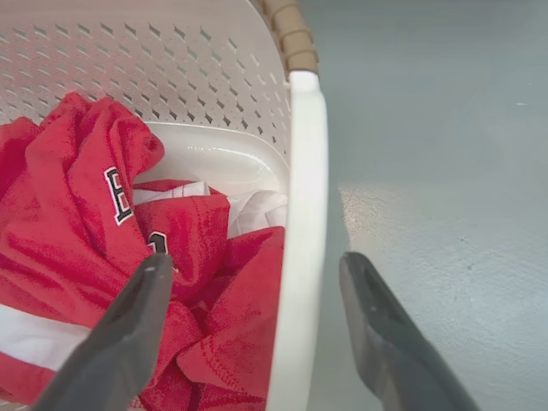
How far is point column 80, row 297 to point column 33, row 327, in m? 0.034 metres.
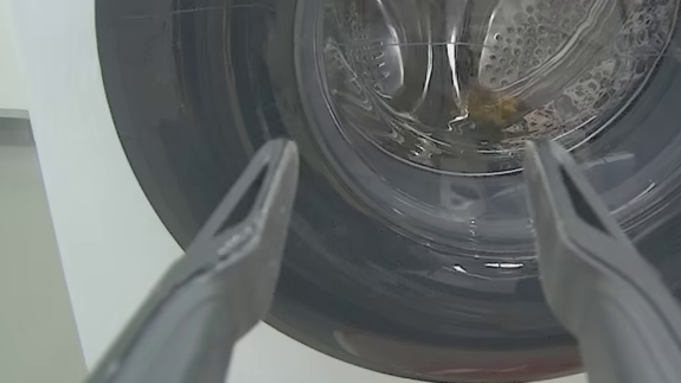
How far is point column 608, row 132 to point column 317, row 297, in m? 0.256 metres.
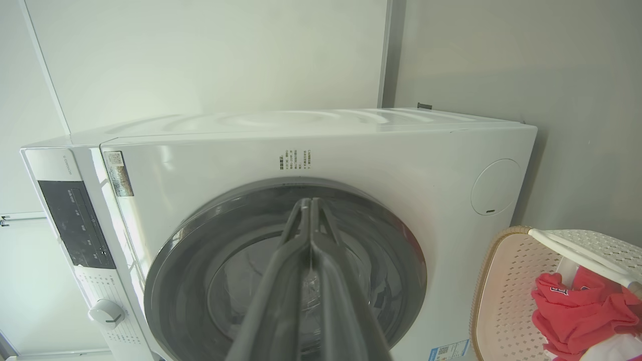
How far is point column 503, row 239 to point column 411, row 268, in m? 0.155 metres.
